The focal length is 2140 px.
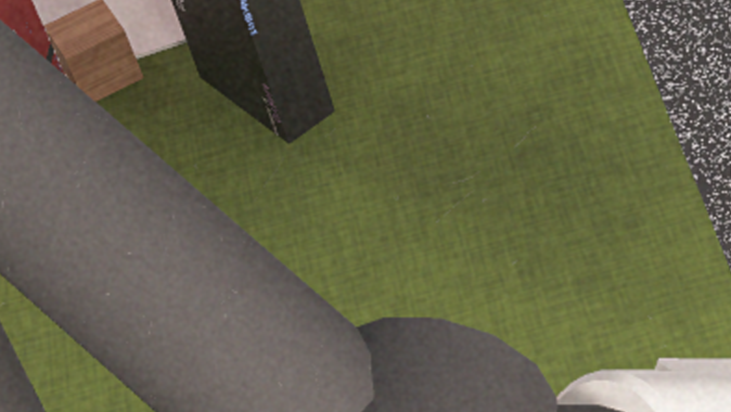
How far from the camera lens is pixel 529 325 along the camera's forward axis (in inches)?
47.03

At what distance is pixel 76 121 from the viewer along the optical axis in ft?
1.95

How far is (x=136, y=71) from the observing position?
1408 millimetres

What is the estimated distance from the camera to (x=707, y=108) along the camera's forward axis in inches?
100.29

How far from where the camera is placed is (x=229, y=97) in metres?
1.38

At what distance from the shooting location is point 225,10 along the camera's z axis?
128.8 cm
